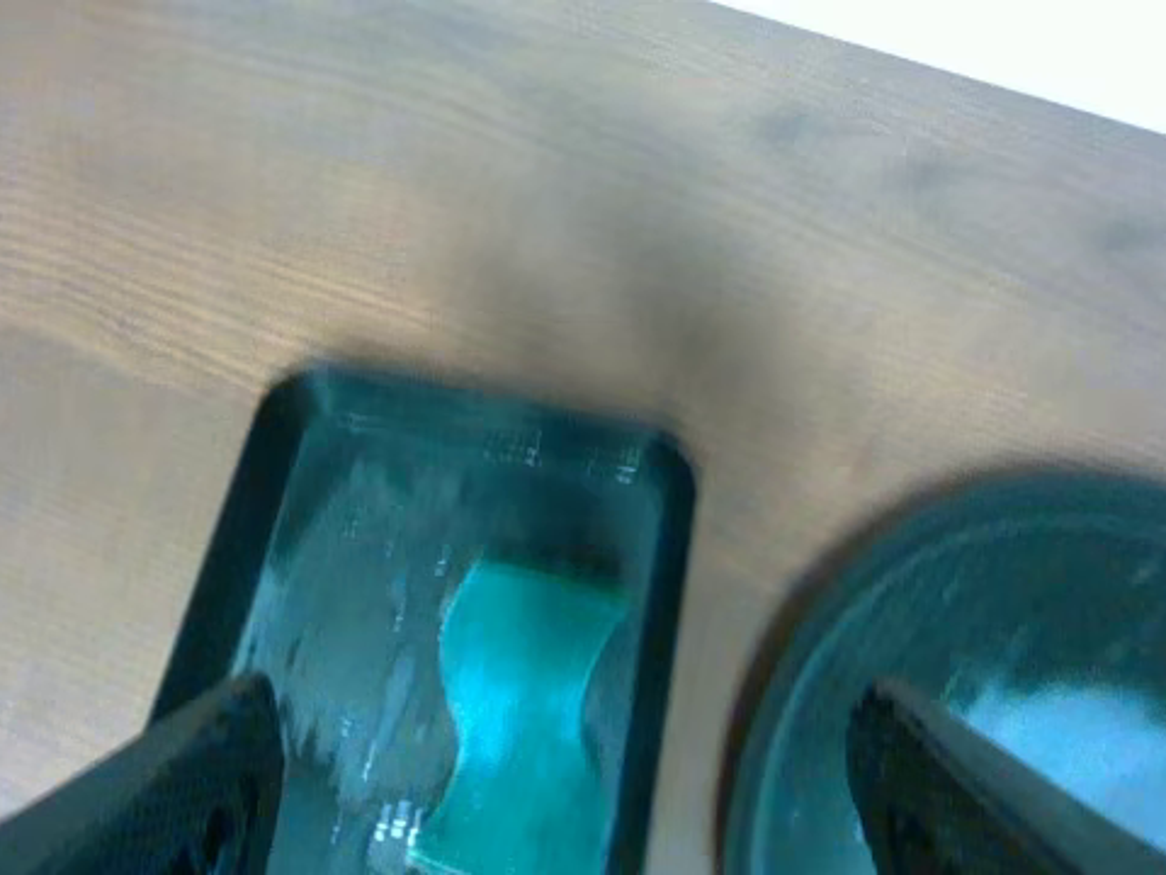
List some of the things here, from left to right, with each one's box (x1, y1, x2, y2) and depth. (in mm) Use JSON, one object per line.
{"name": "black rectangular tray", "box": [151, 365, 695, 873], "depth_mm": 356}
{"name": "green object", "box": [413, 561, 627, 875], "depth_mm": 310}

